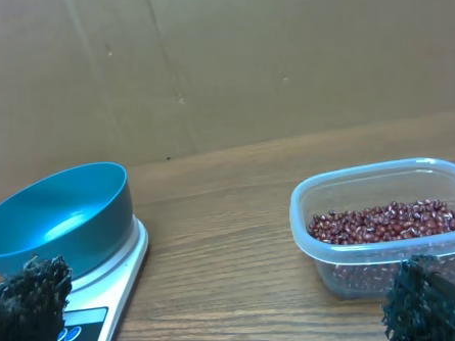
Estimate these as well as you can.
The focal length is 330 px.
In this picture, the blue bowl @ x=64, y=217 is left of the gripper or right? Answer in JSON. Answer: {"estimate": "left"}
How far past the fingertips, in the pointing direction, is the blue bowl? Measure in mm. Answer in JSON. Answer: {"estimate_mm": 286}
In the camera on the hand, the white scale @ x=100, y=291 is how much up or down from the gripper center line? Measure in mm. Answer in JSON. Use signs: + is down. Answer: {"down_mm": 194}
